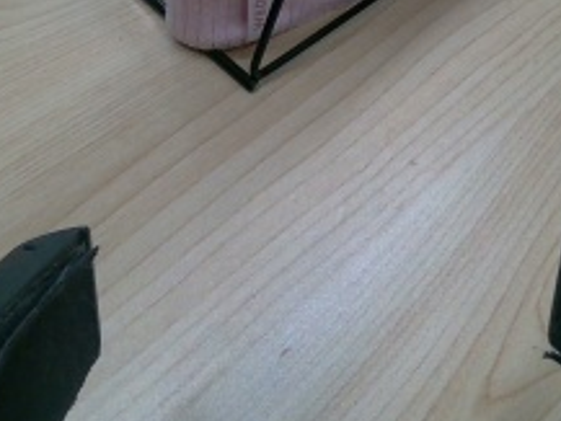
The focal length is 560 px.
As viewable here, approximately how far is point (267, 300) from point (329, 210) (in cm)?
3.8

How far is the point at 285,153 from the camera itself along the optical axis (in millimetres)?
197

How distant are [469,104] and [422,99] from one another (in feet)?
0.056

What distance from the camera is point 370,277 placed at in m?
0.175

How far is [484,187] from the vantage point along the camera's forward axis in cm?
19.1

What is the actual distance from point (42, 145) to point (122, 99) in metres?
0.033

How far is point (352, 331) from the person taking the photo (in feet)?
0.547

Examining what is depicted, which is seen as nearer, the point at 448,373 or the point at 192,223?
the point at 448,373

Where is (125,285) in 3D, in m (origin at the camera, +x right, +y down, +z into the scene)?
(-0.048, 0.023, 0.172)

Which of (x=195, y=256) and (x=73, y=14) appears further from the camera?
(x=73, y=14)

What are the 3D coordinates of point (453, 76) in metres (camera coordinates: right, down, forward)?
(0.066, -0.051, 0.215)

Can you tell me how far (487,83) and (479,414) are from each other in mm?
122

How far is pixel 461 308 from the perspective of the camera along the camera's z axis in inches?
6.72

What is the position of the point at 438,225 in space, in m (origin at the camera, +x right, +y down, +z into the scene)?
(0.051, 0.005, 0.184)

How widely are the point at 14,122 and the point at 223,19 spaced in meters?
0.085

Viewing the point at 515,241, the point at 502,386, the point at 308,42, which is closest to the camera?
the point at 502,386

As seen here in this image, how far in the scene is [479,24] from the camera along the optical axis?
0.752 feet

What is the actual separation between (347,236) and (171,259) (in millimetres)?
57

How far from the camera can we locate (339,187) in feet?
0.626

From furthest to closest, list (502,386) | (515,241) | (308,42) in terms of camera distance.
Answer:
(308,42)
(515,241)
(502,386)

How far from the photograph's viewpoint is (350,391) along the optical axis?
0.158m

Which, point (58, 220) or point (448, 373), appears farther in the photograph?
point (58, 220)

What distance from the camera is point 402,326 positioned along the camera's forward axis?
0.549 feet
